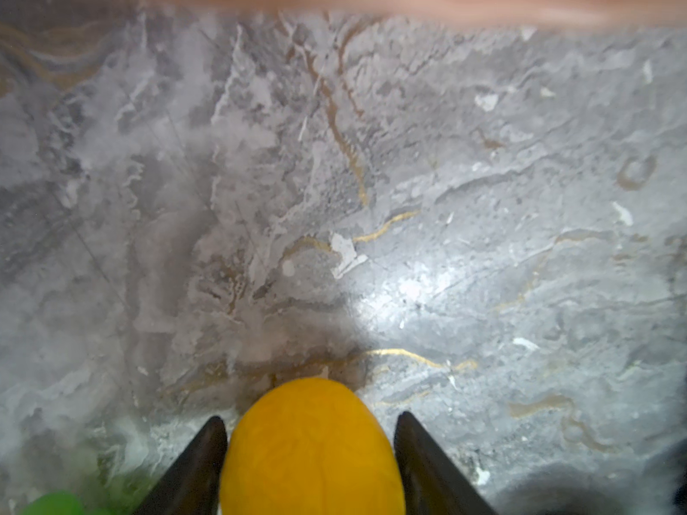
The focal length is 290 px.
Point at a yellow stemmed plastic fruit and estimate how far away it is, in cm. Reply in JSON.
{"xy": [311, 460], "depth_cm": 7.3}
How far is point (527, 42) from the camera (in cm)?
8.4
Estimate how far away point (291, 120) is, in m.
0.081
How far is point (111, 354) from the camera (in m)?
0.094
